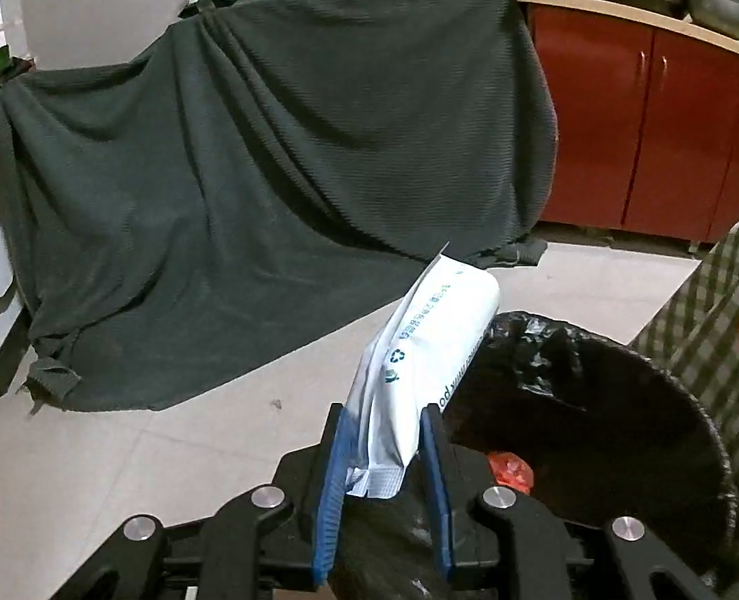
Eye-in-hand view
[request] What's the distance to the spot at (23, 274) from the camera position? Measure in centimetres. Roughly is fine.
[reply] 90 centimetres
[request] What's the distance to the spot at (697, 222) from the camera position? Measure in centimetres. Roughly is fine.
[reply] 105 centimetres
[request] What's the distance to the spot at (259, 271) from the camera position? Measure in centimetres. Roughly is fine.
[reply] 121 centimetres
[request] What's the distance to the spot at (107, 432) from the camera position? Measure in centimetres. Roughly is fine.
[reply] 84 centimetres
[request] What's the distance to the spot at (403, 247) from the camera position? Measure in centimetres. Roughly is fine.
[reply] 122 centimetres
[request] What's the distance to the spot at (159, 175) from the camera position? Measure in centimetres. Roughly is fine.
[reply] 110 centimetres
